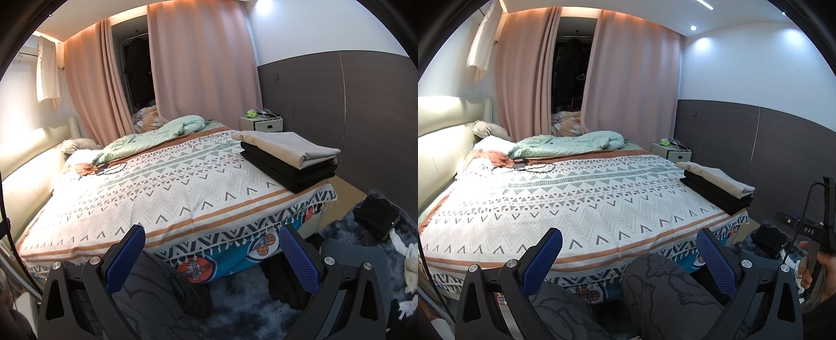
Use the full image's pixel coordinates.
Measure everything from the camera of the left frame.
Operator: For this photo, is the shaggy rug at (243, 314) or the point at (234, 97) closer to the camera?
Robot: the shaggy rug at (243, 314)
Operator: Quick one: depth of the point at (207, 142) (inches)? No need to be exact.
Robot: 46 inches
Operator: Need depth of the point at (75, 218) from the camera. Give it in inches. No need to be exact.
Robot: 23 inches
Operator: How far is the point at (165, 222) from me, looking through this camera (inches)? No need to be exact.
Robot: 20 inches
Operator: Say the depth of the point at (259, 304). Give it in inches. No need to be exact.
Robot: 22 inches
Operator: i need the depth for the point at (249, 278)
Give it in inches. No need to be exact.
Robot: 27 inches
Operator: I want to know how far the point at (200, 169) is from the camera. Give it in inches. No need to be exact.
Robot: 31 inches
